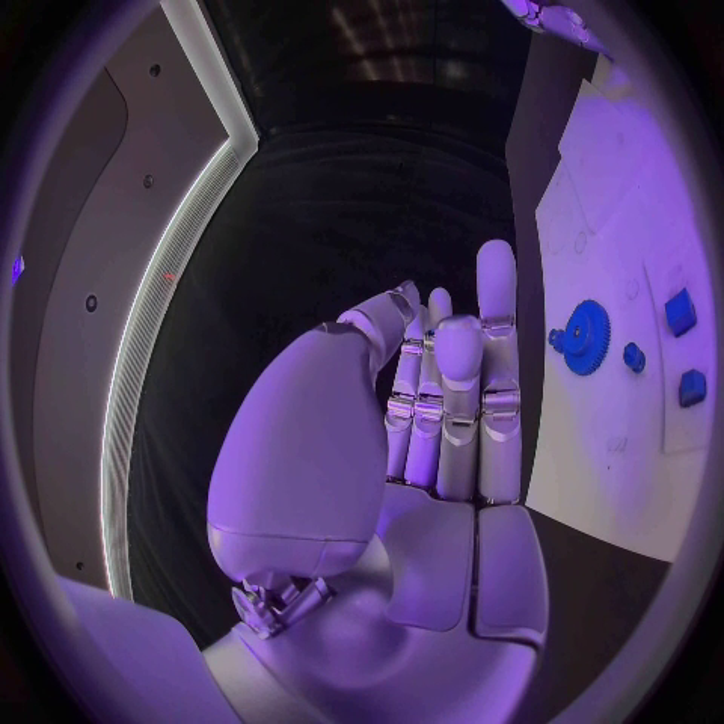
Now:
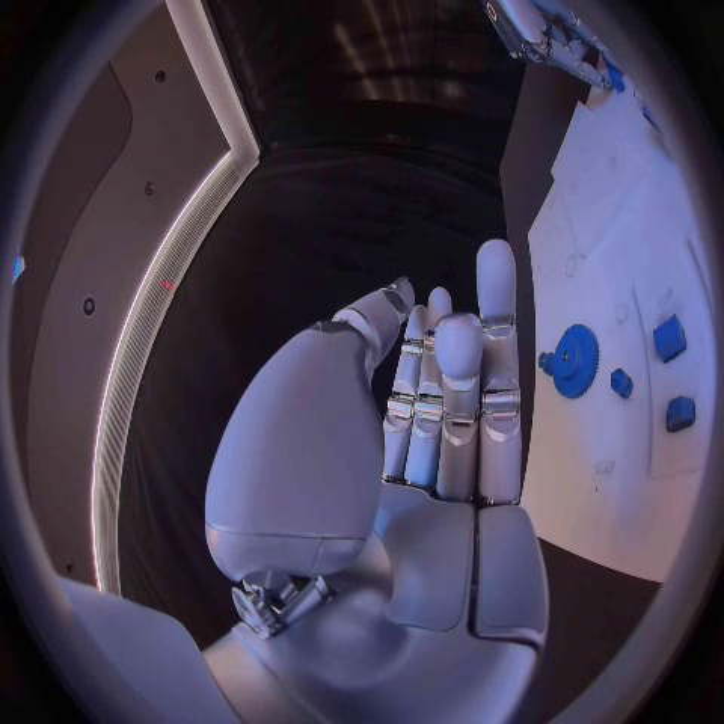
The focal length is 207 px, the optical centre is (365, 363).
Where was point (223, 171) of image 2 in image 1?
[222, 159]
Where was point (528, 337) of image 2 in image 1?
[537, 315]
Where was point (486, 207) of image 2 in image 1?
[491, 187]
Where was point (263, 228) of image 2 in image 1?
[264, 214]
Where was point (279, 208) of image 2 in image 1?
[280, 194]
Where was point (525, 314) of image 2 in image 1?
[533, 294]
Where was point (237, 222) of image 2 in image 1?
[238, 210]
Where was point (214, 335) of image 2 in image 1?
[219, 324]
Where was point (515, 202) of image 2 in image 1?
[521, 180]
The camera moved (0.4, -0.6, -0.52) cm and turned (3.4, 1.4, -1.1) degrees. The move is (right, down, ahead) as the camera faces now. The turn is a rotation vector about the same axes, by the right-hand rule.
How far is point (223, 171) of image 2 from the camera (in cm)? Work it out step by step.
In image 1: (222, 159)
Lens distortion: too large to triangulate
Estimated depth ≈ 98.0 cm
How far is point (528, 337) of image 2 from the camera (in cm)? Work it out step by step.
In image 1: (537, 315)
Lens distortion: too large to triangulate
Estimated depth ≈ 26.3 cm
